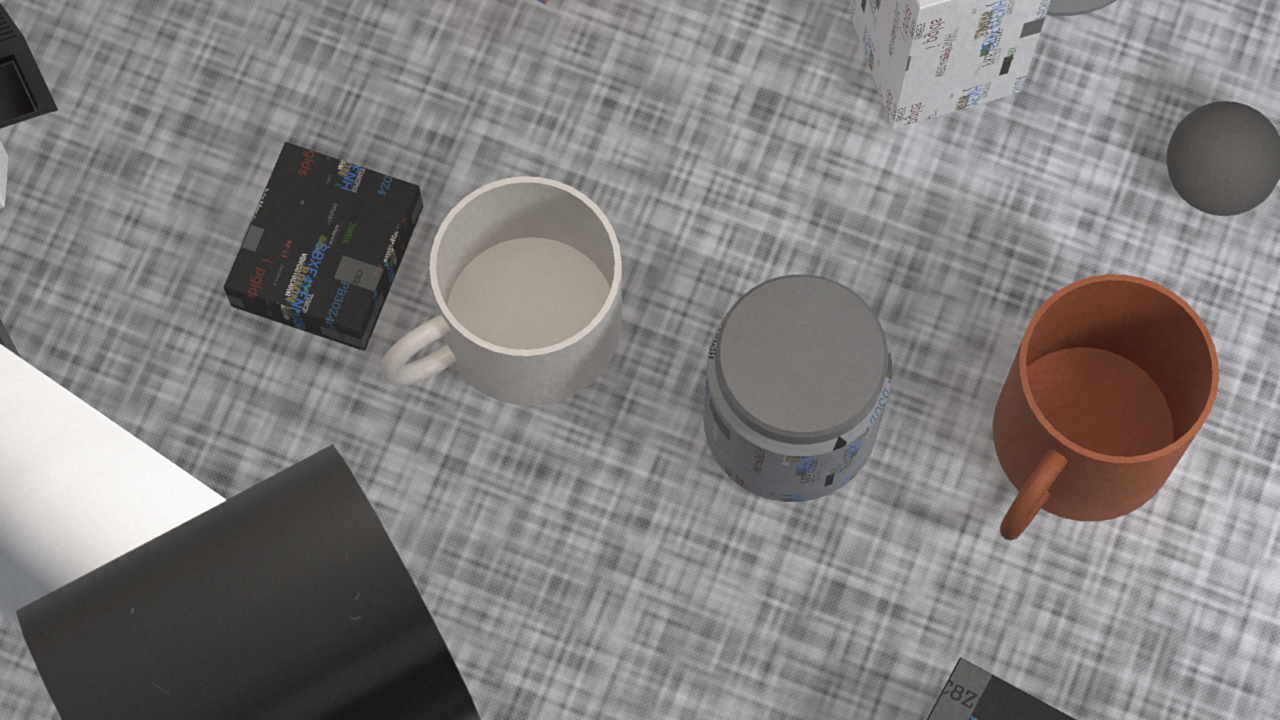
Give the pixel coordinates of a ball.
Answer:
[1224,158]

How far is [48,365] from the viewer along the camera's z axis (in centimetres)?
136.9

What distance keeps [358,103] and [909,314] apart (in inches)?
11.78

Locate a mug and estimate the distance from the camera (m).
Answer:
[520, 294], 1.377 m

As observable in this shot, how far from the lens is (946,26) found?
1.306 meters

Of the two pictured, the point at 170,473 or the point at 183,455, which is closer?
the point at 170,473

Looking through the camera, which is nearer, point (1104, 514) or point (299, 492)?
point (299, 492)

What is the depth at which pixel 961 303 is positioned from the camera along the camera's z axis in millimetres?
1380

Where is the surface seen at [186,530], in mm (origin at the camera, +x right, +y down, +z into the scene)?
(-102, 38, 625)

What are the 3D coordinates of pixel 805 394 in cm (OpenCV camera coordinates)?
(7.5, 1.6, 125.6)

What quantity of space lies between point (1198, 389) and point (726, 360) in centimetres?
22.4

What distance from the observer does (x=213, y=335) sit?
1374mm

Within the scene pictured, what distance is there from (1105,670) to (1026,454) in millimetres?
112

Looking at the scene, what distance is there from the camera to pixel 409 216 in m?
1.369

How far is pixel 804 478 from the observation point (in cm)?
130.2

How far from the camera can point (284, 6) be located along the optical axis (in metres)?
1.431

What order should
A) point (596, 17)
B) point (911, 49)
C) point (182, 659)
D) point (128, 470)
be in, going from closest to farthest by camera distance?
point (182, 659) → point (128, 470) → point (911, 49) → point (596, 17)

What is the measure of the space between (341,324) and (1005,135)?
0.349 m

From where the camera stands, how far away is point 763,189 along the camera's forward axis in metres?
1.399
